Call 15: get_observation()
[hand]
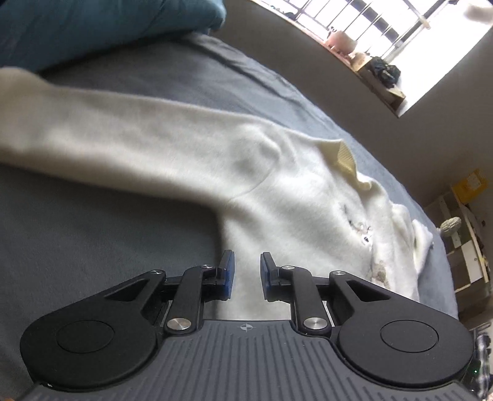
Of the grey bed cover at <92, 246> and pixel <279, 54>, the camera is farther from pixel <279, 54>.
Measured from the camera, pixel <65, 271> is 135 millimetres away.
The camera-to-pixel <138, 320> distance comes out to 62 millimetres.
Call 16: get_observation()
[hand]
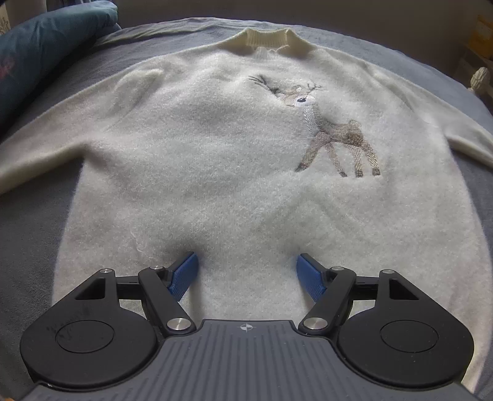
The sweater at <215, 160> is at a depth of 204 millimetres.
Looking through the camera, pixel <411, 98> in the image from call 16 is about 313 millimetres away.
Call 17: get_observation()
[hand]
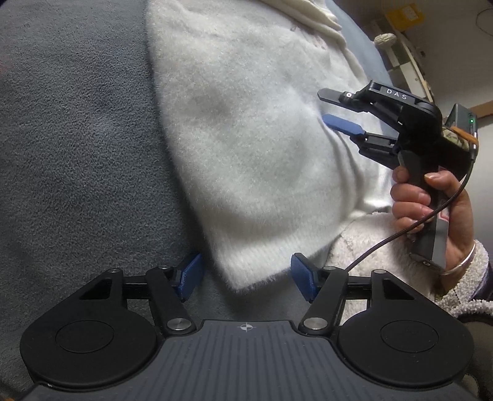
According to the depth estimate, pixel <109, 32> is 117 millimetres from the camera.
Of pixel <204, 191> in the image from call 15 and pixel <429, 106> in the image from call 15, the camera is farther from pixel <429, 106> in the image from call 15.
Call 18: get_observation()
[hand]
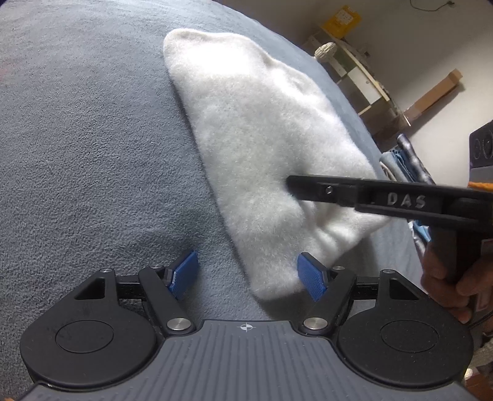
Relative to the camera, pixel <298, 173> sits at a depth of 177 millimetres.
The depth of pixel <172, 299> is 75 millimetres.
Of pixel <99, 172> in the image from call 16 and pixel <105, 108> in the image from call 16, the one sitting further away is pixel <105, 108> in the image from call 16.
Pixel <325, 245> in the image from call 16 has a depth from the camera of 169 millimetres.
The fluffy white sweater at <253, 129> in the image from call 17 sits 174 millimetres from the camera.
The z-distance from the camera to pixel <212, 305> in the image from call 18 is 137 millimetres.
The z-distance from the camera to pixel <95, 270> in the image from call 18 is 101 millimetres.
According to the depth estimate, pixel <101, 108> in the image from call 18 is 142 millimetres from the camera.
